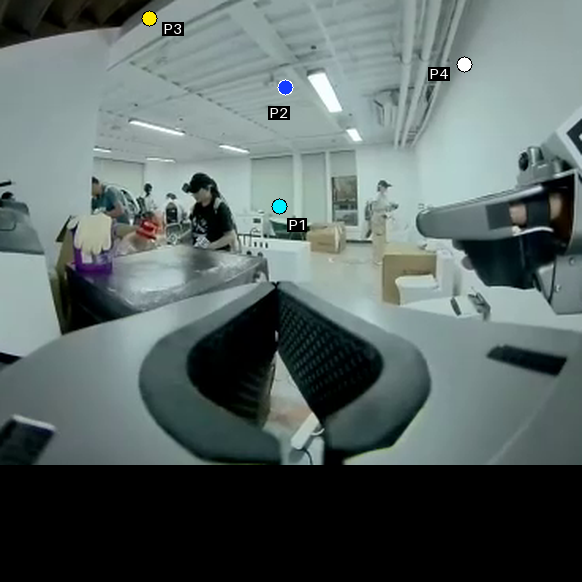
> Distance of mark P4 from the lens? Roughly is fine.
1.5 metres, roughly.
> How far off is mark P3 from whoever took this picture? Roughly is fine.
It's roughly 1.0 metres from the lens.
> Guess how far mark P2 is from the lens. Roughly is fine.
2.8 metres from the camera.
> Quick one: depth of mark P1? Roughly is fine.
It's roughly 5.3 metres from the lens.
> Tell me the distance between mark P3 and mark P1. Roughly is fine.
4.4 metres
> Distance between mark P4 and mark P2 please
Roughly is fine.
The distance is about 2.2 metres.
